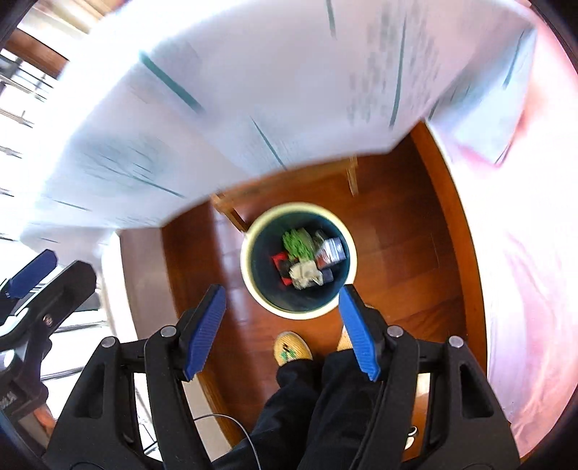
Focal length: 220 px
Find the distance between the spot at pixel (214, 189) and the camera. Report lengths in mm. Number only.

211

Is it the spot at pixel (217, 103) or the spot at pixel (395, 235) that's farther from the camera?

spot at pixel (395, 235)

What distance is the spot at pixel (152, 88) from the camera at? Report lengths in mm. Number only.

83

